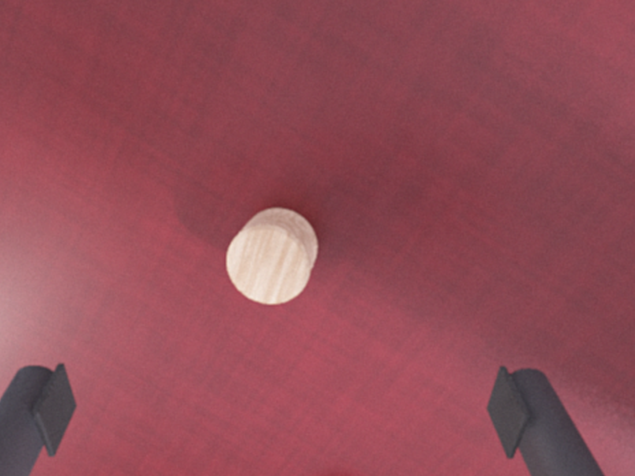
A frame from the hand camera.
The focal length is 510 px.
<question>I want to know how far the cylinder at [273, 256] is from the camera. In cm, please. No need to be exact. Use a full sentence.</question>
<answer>Along the camera's viewing axis, the cylinder at [273, 256] is 17 cm out.</answer>
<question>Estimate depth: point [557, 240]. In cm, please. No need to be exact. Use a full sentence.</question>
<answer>Point [557, 240] is at a depth of 18 cm.</answer>
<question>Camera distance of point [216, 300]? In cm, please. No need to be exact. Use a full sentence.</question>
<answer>From the viewpoint of this photo, point [216, 300] is 21 cm away.</answer>
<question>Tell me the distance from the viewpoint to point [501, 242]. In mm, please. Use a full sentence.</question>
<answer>In camera coordinates, point [501, 242] has a depth of 185 mm.</answer>
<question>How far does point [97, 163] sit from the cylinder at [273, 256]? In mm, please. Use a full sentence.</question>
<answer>The Euclidean distance from the cylinder at [273, 256] to point [97, 163] measures 81 mm.</answer>
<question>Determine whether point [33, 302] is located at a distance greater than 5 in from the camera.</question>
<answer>Yes</answer>
